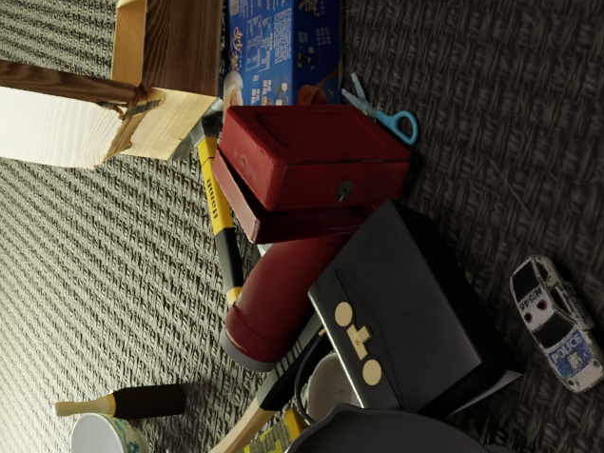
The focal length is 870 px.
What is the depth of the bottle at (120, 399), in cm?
121.4
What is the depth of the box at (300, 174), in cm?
84.9
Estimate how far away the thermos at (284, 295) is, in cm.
93.9
